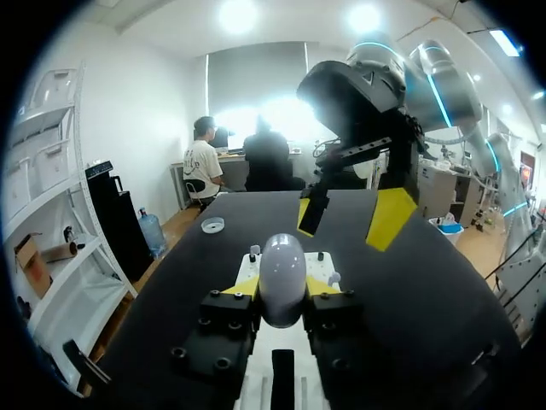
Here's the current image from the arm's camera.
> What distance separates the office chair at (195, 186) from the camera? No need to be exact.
154 centimeters.
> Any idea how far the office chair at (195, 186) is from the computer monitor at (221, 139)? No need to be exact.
109 centimeters.
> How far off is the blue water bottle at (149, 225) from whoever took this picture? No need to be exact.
133 centimeters.
